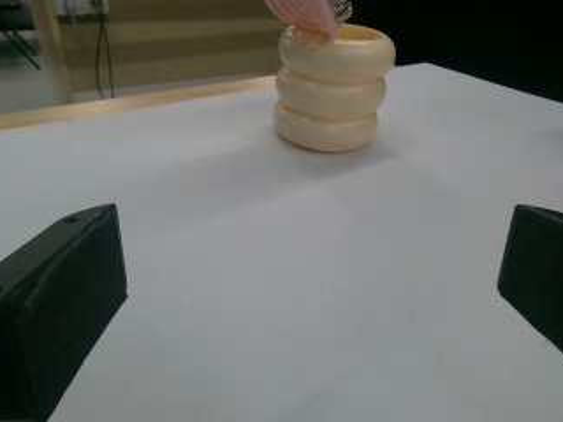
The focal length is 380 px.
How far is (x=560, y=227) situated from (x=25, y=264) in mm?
102

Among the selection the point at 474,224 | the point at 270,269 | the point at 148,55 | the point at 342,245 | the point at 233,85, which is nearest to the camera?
the point at 270,269

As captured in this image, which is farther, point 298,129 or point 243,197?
point 298,129

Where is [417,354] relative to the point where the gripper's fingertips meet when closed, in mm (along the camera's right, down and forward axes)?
(62, 64, 79)

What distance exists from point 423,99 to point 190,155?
0.340 m

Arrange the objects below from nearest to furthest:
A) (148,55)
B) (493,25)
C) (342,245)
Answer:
(342,245)
(493,25)
(148,55)

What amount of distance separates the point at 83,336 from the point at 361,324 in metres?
0.160

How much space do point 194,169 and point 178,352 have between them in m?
0.179

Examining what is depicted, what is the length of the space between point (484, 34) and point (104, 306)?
1261mm

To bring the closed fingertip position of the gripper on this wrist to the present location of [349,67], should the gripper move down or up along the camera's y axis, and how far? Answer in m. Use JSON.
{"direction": "up", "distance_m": 0.124}

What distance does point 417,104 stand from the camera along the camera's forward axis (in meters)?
0.502

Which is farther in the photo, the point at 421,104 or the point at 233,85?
the point at 233,85

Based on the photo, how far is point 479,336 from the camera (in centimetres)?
20.5

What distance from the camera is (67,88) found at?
1.403m

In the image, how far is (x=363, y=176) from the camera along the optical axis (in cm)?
33.6

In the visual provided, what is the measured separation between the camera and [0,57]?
283.8 cm

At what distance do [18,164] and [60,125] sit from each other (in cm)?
7.8

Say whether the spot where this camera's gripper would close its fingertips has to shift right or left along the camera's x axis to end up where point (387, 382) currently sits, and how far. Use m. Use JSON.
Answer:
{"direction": "right", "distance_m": 0.043}

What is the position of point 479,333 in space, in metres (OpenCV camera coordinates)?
(0.106, 0.066, 0.207)

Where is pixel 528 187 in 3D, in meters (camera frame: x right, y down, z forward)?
(0.220, -0.021, 0.343)

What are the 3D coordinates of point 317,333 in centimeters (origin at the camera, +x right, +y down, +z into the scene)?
(1.9, 6.3, 19.8)

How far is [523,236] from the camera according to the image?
0.289 feet

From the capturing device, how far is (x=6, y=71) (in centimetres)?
258.5

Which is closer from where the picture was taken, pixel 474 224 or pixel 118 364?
pixel 118 364

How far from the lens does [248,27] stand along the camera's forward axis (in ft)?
5.474

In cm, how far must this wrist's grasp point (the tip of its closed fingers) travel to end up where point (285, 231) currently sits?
15.3

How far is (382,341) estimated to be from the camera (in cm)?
19.8
